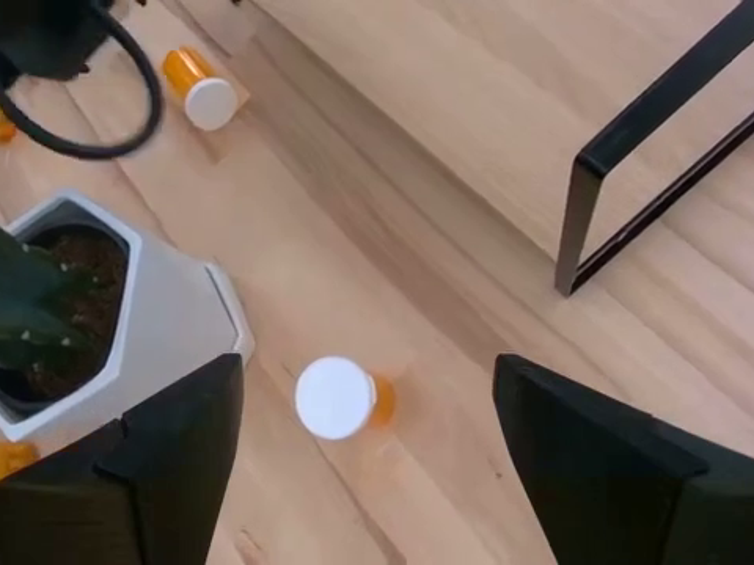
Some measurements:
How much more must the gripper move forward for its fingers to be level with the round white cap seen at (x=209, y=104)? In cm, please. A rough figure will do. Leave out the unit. 36
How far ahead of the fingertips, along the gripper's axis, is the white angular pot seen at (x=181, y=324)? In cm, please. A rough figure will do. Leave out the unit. 18
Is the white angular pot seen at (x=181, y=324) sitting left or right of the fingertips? left
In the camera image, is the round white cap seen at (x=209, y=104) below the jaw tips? No
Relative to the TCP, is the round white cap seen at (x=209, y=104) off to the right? No
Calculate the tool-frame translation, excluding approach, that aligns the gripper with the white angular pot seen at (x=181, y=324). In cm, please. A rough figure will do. left: 10; down: 7
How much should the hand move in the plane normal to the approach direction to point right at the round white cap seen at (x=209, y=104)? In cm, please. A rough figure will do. left: 11; up: 5
